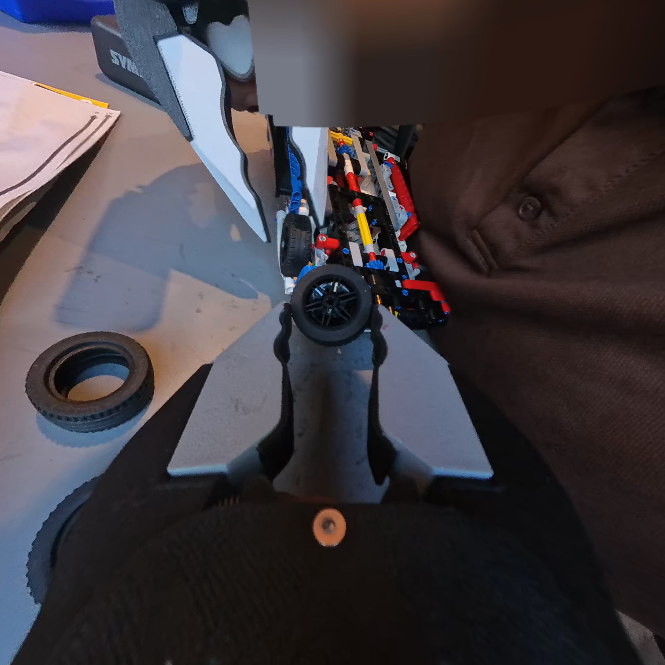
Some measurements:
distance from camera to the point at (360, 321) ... 13.9 centimetres
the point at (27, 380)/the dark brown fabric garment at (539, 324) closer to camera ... The point at (27, 380)
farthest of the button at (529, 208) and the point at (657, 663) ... The point at (657, 663)
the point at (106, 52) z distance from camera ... 27.6 centimetres
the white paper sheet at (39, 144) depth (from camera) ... 19.6 centimetres
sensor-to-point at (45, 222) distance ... 17.8 centimetres
